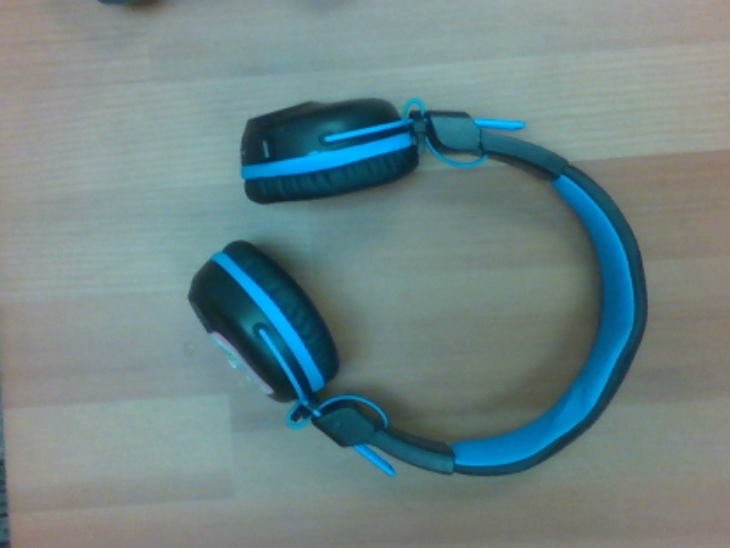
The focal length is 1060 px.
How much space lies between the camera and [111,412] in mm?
436

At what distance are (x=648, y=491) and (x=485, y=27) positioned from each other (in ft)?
0.659

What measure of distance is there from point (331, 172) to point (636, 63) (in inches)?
5.46

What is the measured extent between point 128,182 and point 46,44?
6.6cm

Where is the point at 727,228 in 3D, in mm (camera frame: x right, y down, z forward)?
(148, -19, 434)

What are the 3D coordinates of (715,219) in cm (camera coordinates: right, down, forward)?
(14.3, -2.2, 43.4)

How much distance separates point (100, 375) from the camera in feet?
1.433

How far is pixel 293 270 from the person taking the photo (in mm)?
436

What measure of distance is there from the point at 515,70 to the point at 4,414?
0.832 ft

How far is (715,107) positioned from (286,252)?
185 mm

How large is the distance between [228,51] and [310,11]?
3.8 centimetres

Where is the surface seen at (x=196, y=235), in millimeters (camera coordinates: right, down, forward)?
(-69, -16, 437)

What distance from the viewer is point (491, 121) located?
1.398 feet

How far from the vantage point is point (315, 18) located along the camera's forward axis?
43.7cm

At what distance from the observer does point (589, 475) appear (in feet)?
1.420

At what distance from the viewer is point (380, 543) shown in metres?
0.433

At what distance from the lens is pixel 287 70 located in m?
0.437

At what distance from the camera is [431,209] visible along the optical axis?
1.429 ft
